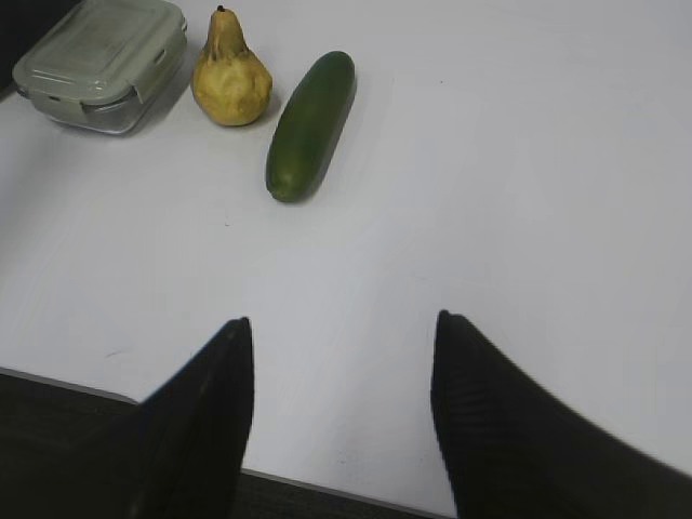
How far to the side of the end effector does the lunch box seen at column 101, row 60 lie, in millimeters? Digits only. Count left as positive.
190

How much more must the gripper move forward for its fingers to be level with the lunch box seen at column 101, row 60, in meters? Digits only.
0.36

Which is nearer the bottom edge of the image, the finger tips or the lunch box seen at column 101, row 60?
the finger tips

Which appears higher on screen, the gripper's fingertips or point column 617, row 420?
the gripper's fingertips

